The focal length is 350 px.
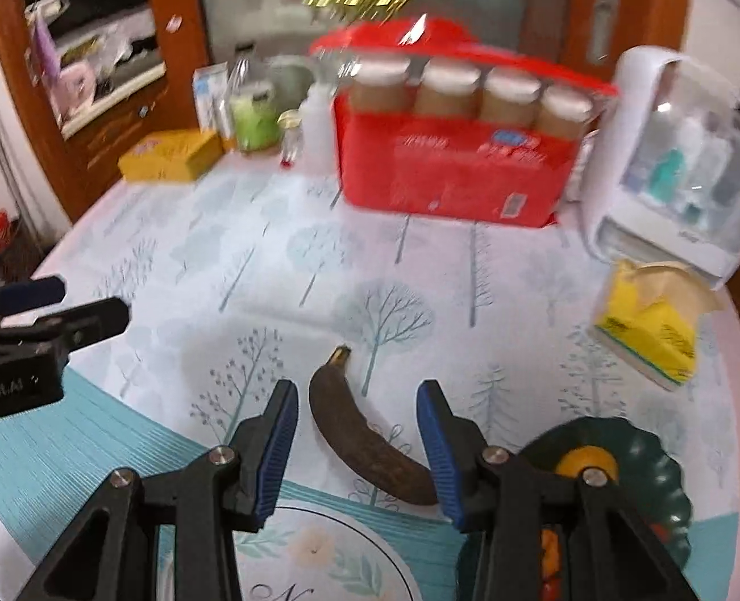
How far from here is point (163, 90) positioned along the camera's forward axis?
1.179 metres

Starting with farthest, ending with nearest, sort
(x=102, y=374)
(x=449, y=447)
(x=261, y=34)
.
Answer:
1. (x=261, y=34)
2. (x=102, y=374)
3. (x=449, y=447)

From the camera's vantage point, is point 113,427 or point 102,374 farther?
point 102,374

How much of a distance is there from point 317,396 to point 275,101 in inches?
17.11

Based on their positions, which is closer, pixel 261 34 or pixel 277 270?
pixel 277 270

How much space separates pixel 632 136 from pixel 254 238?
1.455 ft

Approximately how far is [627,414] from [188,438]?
0.405 metres

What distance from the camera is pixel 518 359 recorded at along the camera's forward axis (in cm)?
29.9

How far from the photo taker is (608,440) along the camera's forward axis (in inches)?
8.87

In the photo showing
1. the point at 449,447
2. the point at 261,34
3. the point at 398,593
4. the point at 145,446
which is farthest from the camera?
the point at 261,34

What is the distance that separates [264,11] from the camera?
1.321 feet

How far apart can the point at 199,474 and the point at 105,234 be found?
1.678 feet

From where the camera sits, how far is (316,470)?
0.785 ft

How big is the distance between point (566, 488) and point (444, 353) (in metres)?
0.237

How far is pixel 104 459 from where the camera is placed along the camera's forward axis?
0.222 meters

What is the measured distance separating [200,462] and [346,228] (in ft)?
1.163

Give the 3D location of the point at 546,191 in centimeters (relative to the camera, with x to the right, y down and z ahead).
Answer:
(20.8, -12.7, 35.7)

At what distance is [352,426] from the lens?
232 millimetres

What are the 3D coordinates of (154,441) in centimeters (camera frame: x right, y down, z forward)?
(-18.4, 12.3, 24.0)

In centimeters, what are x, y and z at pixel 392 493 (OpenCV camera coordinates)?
(1.6, 13.3, 21.3)

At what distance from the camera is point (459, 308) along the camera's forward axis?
0.333 meters

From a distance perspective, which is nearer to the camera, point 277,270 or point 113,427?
point 113,427

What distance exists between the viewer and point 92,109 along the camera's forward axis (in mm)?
839
